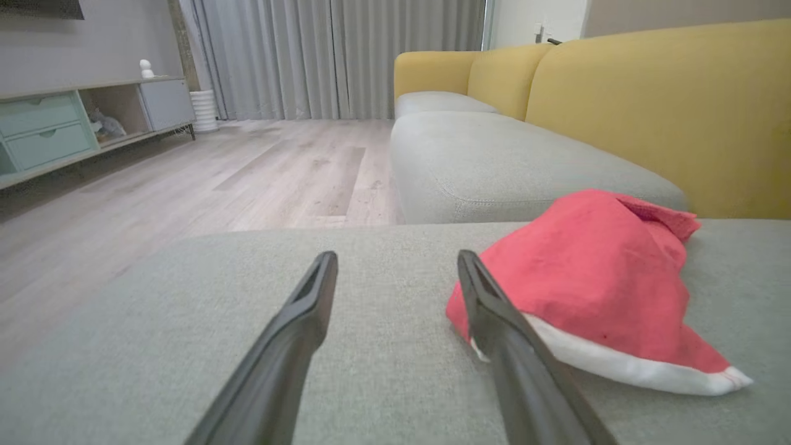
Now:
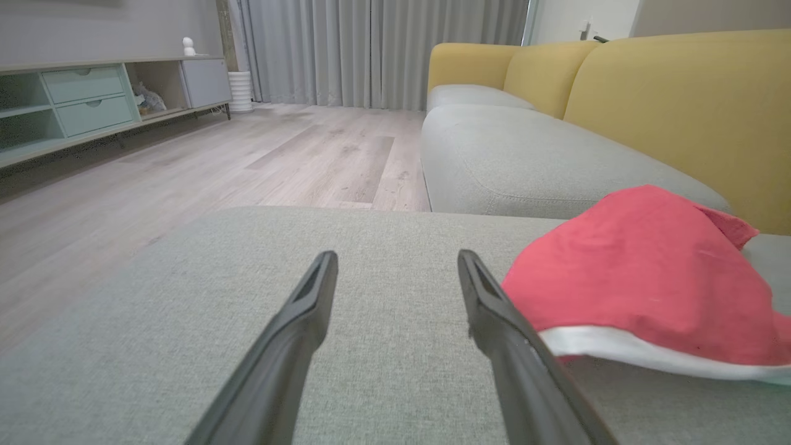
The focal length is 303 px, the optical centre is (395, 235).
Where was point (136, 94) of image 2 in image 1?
[92, 121]
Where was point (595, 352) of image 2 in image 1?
hidden
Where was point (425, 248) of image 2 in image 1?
[388, 265]
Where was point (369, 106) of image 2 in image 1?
[338, 117]
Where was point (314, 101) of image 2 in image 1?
[281, 116]
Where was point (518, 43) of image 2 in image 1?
[478, 47]
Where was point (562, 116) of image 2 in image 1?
[524, 117]
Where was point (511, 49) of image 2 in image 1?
[472, 55]
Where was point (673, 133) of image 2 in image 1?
[626, 128]
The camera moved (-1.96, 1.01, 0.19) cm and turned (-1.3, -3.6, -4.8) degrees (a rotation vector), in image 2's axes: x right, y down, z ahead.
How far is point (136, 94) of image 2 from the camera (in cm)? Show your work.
Match in image 1: (92, 121)
Lens distortion: too large to triangulate
Estimated depth ≈ 184.8 cm
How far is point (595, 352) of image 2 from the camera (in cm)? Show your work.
Match in image 1: hidden, so can't triangulate
Estimated depth ≈ 15.4 cm
